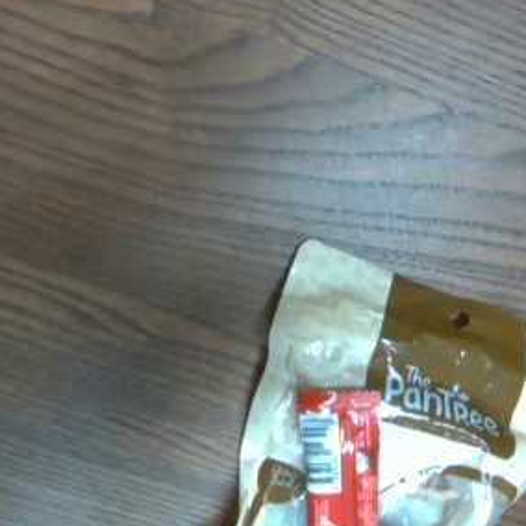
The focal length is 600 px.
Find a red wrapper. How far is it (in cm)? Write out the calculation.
Location: (336, 412)
Edges: (308, 503), (376, 503)
Apparent size = 376 - 308 = 68 px
True size: about 2.8 cm
Depth = focal length * true size / apparent size = 600 * 2.8 / 68 = 24.7 cm
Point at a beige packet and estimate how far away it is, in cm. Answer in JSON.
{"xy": [484, 380], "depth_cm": 25.8}
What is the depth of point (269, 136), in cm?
25.6
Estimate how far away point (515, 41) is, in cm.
25.6
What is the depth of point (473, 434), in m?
0.25
